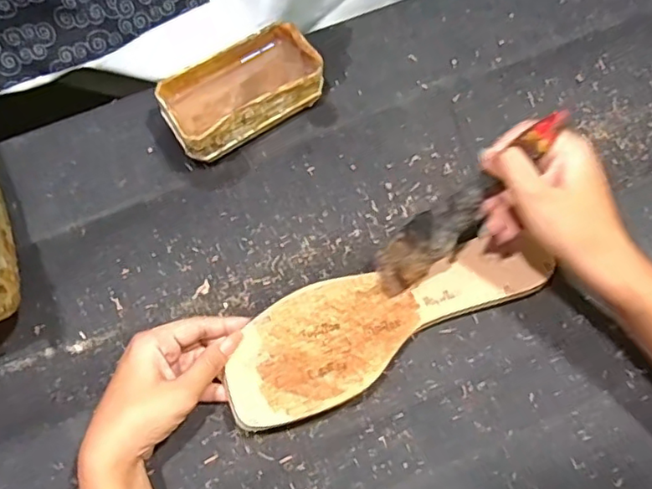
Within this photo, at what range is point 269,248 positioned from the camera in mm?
480

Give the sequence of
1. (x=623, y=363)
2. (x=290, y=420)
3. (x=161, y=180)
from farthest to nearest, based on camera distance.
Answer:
(x=161, y=180) → (x=623, y=363) → (x=290, y=420)

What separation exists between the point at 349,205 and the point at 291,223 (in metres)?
0.050

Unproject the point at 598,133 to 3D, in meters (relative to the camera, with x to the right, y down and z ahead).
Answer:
(0.232, -0.095, 0.518)

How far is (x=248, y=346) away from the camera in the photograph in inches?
15.89

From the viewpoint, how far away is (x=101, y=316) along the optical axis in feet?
1.514

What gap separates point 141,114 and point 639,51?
439 millimetres

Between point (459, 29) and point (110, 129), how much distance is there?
311mm

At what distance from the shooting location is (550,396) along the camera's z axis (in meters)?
0.412

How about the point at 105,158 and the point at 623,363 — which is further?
the point at 105,158

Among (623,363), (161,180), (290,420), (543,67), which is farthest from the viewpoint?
(543,67)

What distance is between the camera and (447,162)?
50.1 cm

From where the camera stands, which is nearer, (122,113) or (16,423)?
(16,423)

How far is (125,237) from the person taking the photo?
0.466 meters

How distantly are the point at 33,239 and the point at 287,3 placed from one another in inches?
14.53

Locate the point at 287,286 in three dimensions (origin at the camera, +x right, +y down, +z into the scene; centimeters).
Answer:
(-3.1, 3.4, 46.7)

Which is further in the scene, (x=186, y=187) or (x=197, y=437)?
(x=186, y=187)

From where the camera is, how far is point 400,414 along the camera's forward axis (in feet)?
1.332

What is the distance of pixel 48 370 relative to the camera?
1.449ft

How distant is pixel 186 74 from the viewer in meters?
0.462

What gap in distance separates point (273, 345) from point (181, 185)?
15.5 cm

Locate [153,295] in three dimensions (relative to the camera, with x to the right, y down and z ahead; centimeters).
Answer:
(-13.9, 4.1, 46.7)

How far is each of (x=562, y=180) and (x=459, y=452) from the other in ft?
0.618
